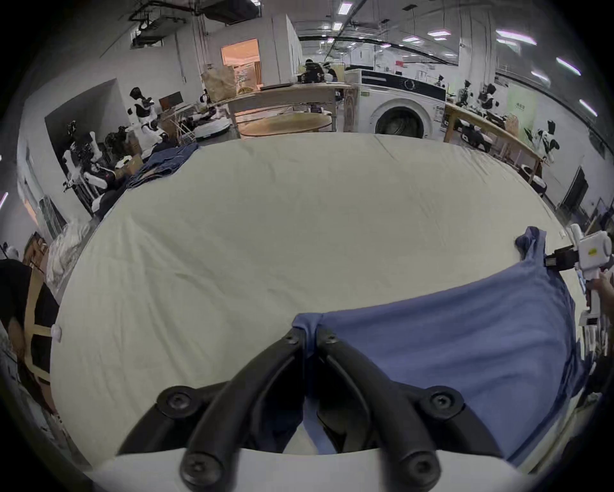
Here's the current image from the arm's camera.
> Quick one: depth of the spot at (233, 367) (cm)?
15.4
> Depth reading at the spot at (214, 345) (cm)?
16.8
> what depth is the spot at (176, 368) at
Report lengths in cm.
14.5
> Compare the spot at (198, 279) with the spot at (222, 132): which one is closer to the camera?
spot at (198, 279)
> Roughly how far is the spot at (254, 133) from the spot at (233, 367) in the actual scene (cm)?
138.2
